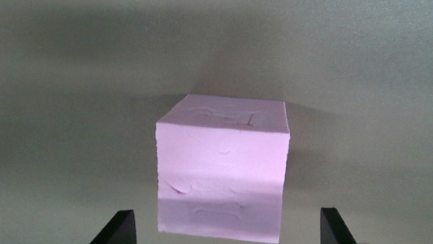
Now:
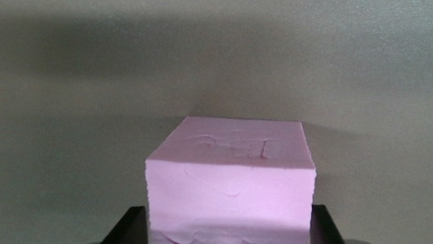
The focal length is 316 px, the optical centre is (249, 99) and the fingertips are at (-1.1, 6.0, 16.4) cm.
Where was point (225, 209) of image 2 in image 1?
[218, 163]
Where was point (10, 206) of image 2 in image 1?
[33, 168]
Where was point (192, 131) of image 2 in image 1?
[192, 104]
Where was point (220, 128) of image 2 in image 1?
[216, 103]
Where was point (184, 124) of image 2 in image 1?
[186, 99]
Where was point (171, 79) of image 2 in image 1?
[176, 62]
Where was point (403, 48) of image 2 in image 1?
[372, 41]
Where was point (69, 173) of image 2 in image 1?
[86, 140]
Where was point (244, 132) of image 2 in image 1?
[235, 107]
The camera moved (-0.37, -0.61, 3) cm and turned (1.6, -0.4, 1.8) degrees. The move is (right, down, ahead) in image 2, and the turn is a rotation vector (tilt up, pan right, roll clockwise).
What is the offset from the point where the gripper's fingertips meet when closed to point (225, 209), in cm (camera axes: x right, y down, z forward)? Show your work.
Match in image 1: (218, 163)
Lens distortion: small
With the camera's turn undone = (218, 163) rotated by (-1.6, 0.4, -1.8) degrees = (222, 173)
Disparity in y = 173 − 209 = -36 px
Pixels from centre = 173 − 99 = 74 px
Depth = (focal length × move down − pixels from centre × move ahead) ÷ disparity = (316 × (-0.61) − 74 × 3) ÷ (-36) = (-192.76 − 222) ÷ (-36) = -414.76 ÷ (-36) = 11.5 cm
Right of the camera = (x − centre x) × depth ÷ focal length = (225 − 249) × 11.5 ÷ 316 = -0.9 cm
Down from the camera = (y − centre y) × depth ÷ focal length = (209 − 99) × 11.5 ÷ 316 = 4.0 cm
Offset = (right, down, depth) − fingertips = (-0.9, 4.0, 11.5) − (-1.1, 6.0, 16.4) = (0.2, -2.0, -4.9) cm
Between the fingers? no
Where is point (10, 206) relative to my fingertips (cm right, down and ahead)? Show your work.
Match in image 1: (33, 168)
Lens distortion: small
With the camera's turn undone = (33, 168) rotated by (-1.6, 0.4, -1.8) degrees = (37, 184)
Disparity in x = 37 − 10 = 27 px
Pixels from centre = 37 − 249 = -212 px
Depth = (focal length × move right − pixels from centre × move ahead) ÷ disparity = (316 × (-0.37) − (-212) × 3) ÷ 27 = (-116.92 − (-636)) ÷ 27 = 519.08 ÷ 27 = 19.2 cm
Right of the camera ≈ -14.7 cm
Down from the camera ≈ 6.6 cm
Offset = (right, down, depth) − fingertips = (-14.7, 6.6, 19.2) − (-1.1, 6.0, 16.4) = (-13.6, 0.6, 2.8) cm
Between the fingers? no
